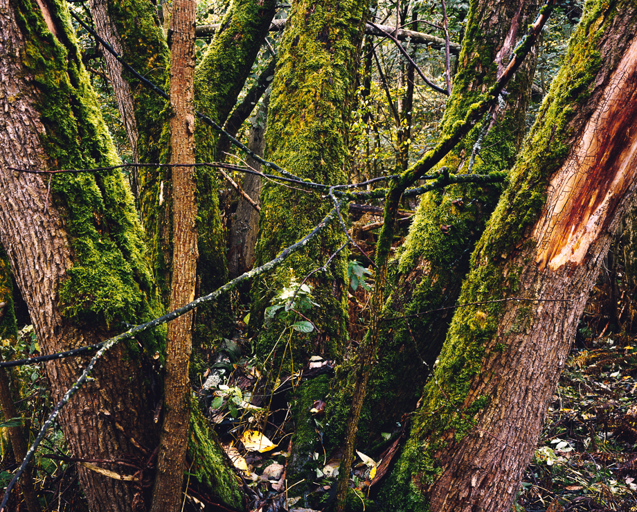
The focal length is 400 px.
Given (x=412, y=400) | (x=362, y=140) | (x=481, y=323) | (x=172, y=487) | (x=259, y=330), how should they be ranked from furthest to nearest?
(x=362, y=140), (x=259, y=330), (x=412, y=400), (x=481, y=323), (x=172, y=487)

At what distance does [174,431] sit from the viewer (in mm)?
1604

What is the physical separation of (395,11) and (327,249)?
5306 mm

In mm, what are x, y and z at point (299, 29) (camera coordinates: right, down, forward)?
(-161, -1904, 3364)

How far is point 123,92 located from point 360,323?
2.77 meters

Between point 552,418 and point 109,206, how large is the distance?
4143 millimetres

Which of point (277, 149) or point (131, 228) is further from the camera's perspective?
point (277, 149)

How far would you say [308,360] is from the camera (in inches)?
110

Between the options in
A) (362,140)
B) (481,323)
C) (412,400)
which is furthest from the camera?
(362,140)

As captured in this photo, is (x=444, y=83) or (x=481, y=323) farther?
(x=444, y=83)

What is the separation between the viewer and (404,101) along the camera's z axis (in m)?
6.62

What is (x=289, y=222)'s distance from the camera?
307 centimetres

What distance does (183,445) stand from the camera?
5.29ft

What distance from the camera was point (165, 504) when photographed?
5.27 ft

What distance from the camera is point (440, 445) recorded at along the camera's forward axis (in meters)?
1.92

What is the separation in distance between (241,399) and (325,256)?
1.21 metres

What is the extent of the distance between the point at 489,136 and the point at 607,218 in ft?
3.03

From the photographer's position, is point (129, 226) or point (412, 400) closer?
point (129, 226)

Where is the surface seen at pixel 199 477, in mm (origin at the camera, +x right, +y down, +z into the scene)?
(-555, 1030, 1822)

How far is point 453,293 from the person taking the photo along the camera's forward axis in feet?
7.54

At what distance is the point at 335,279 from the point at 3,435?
2190 millimetres

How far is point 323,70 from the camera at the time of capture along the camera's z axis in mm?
3207

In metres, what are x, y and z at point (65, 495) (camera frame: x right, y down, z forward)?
(-1.26, 1.19, 1.94)
